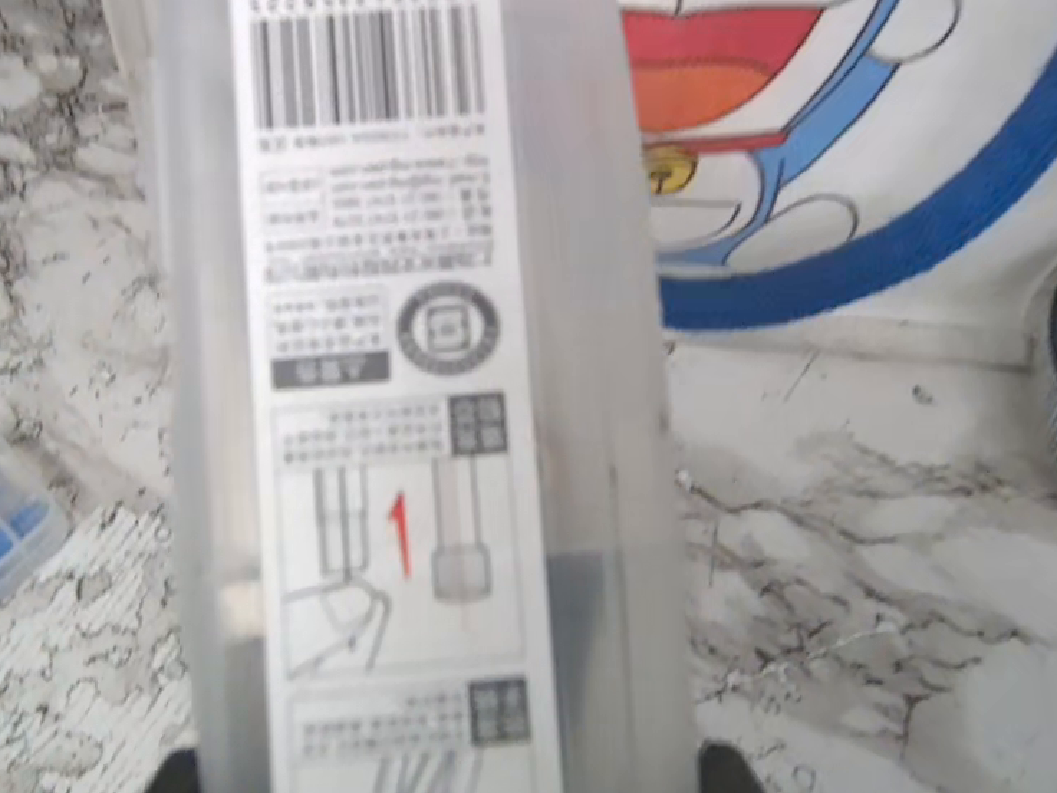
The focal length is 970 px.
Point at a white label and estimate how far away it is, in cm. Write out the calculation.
Location: (415, 762)
Edge pixels: (261, 525), (539, 506)
Span in the image = sqrt((539 - 261)^2 + (525 - 506)^2) = 279 px
Actual span: about 2.1 cm
Depth = focal length * actual span / span in the image = 970 * 2.1 / 279 = 7.3 cm
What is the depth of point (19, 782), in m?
0.259
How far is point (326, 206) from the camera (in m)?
0.076
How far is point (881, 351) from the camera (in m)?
0.335
